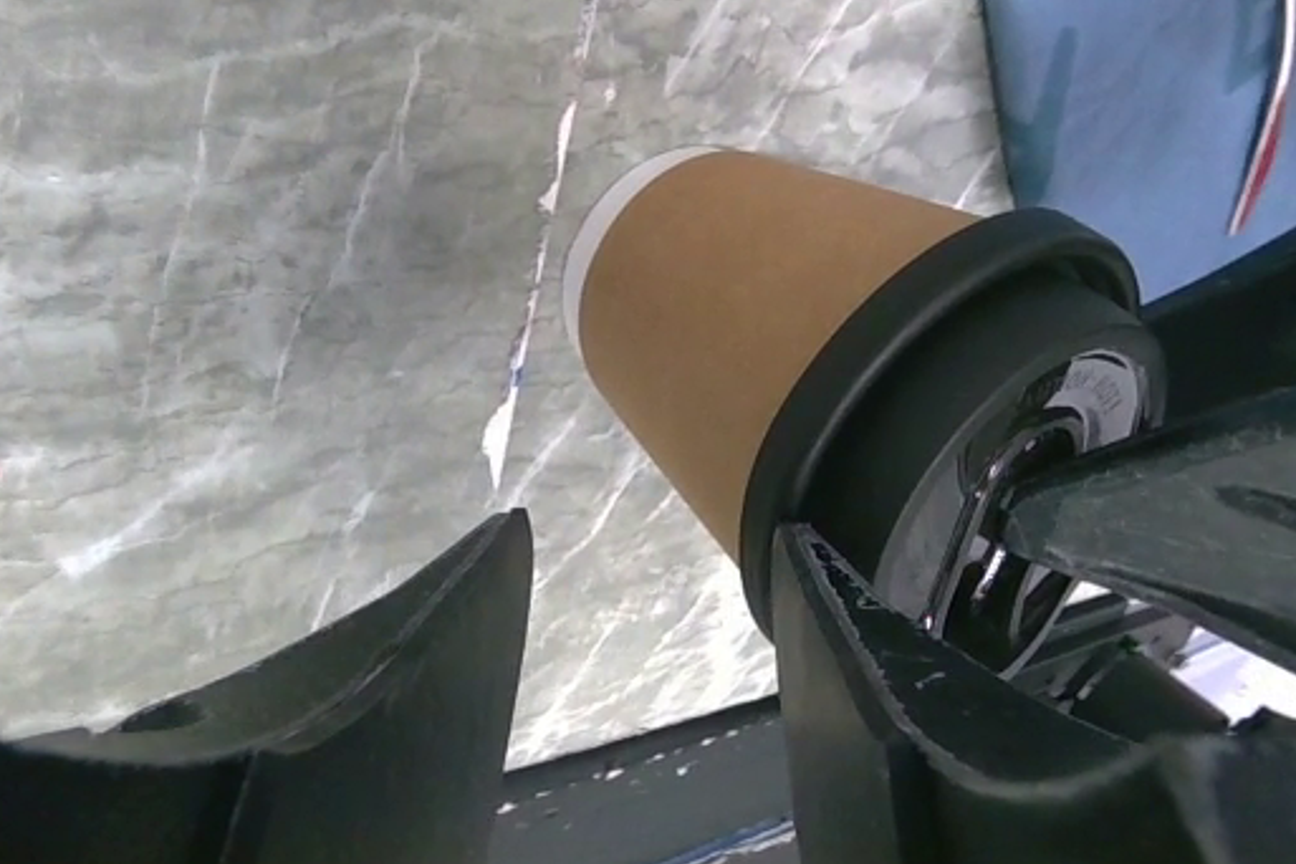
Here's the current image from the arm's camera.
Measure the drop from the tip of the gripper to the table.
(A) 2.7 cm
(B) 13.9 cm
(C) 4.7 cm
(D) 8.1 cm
D
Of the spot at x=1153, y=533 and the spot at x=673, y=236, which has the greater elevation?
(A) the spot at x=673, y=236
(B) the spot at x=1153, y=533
B
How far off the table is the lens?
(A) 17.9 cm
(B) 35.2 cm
A
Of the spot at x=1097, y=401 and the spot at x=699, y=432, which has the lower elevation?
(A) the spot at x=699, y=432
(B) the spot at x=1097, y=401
A
